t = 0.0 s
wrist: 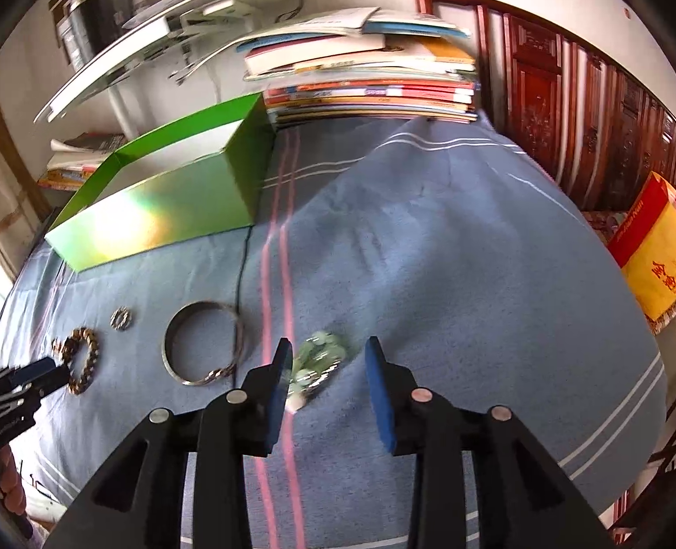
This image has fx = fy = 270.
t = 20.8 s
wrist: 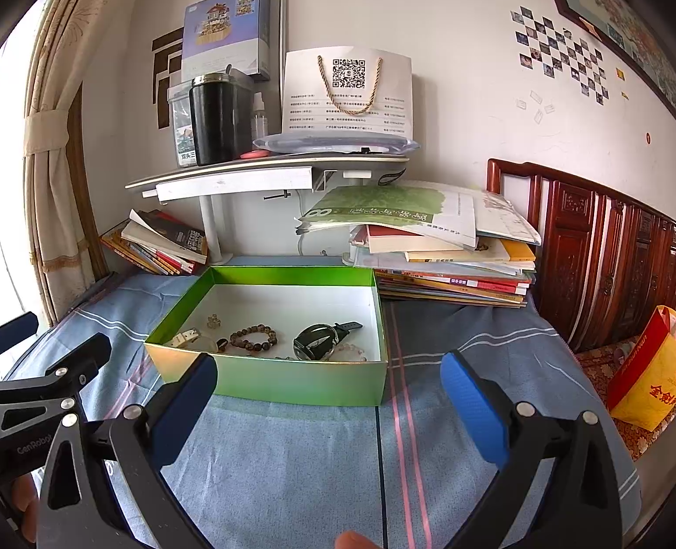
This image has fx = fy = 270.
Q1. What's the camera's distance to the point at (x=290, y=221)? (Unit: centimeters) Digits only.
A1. 64.2

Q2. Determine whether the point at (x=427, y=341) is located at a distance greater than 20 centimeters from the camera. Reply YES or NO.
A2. YES.

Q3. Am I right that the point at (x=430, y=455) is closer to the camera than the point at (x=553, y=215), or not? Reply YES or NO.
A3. YES.

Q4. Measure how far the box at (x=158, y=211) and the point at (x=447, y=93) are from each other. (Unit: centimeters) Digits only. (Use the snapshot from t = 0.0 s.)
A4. 36.7

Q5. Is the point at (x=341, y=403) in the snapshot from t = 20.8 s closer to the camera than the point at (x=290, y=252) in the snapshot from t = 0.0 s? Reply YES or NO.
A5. NO.

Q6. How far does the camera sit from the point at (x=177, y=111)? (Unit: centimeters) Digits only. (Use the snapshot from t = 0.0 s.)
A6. 46.8

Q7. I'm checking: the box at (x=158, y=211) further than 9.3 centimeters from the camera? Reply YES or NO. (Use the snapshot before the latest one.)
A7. YES.

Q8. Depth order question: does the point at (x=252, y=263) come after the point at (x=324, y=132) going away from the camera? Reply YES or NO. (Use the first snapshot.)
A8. NO.

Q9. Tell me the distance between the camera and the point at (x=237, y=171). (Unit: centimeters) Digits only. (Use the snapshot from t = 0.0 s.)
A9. 18.5

